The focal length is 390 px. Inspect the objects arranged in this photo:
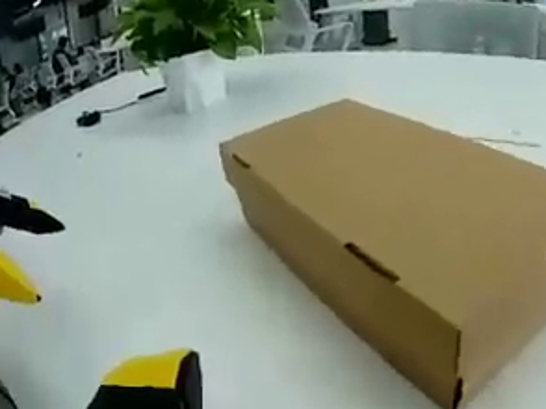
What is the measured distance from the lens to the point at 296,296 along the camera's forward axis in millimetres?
317

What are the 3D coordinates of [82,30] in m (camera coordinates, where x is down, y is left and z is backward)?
(-2.961, 3.737, -6.092)

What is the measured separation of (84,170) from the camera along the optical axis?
70.5 cm

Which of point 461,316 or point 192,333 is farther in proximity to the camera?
point 192,333

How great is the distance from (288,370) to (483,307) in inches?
5.98

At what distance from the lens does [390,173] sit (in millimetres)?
264

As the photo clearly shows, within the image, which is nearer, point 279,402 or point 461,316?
point 461,316

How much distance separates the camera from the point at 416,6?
1213mm

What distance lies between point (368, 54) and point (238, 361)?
105.6cm

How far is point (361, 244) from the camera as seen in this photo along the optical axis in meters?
0.20

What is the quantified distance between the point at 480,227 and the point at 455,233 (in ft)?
0.05

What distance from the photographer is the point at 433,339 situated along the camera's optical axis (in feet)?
0.54

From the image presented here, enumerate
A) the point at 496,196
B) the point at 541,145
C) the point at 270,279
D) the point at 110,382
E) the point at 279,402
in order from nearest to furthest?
the point at 110,382 → the point at 496,196 → the point at 279,402 → the point at 270,279 → the point at 541,145

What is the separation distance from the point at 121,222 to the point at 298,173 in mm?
303

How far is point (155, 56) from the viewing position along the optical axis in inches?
30.87

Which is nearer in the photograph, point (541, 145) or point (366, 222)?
point (366, 222)

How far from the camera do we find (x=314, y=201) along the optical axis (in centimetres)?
25.2

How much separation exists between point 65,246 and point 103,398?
449 millimetres

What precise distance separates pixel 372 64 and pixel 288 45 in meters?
2.05

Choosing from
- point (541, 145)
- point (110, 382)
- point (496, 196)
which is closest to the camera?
point (110, 382)

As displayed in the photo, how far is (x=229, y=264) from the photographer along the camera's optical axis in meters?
0.37

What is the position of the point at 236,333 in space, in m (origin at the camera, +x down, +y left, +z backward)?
(0.099, 0.032, -0.295)

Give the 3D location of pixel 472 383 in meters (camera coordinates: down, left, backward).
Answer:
(0.102, -0.102, -0.179)
